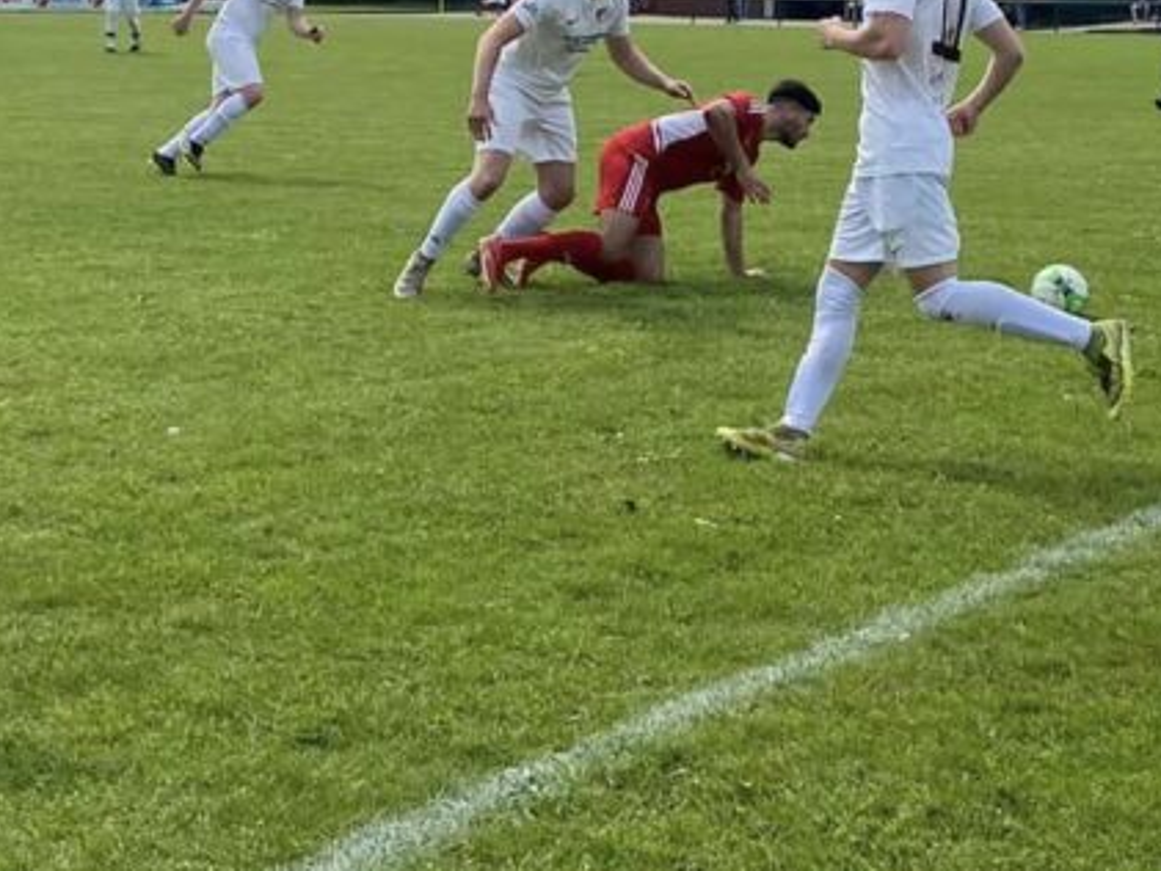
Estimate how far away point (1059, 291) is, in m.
8.961
